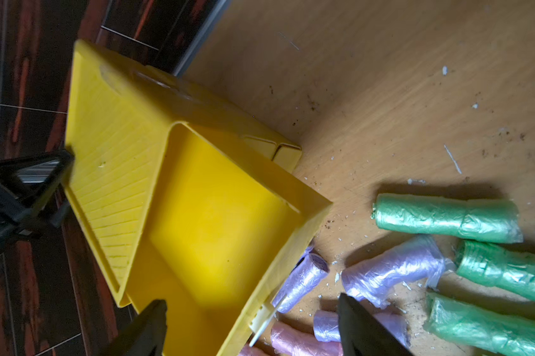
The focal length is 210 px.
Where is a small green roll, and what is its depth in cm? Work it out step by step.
Location: (495, 337)
Edge pixels: (482, 348), (494, 312)
Size in pixels = sqrt((494 - 482)**2 + (348 - 312)**2) = 38 px
Actual size ~ 3.3 cm
Depth = focal length * actual size / size in pixels = 210 * 3.3 / 38 = 18.2 cm
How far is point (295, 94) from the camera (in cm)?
32.4
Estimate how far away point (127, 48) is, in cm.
42.1
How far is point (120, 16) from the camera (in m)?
0.370
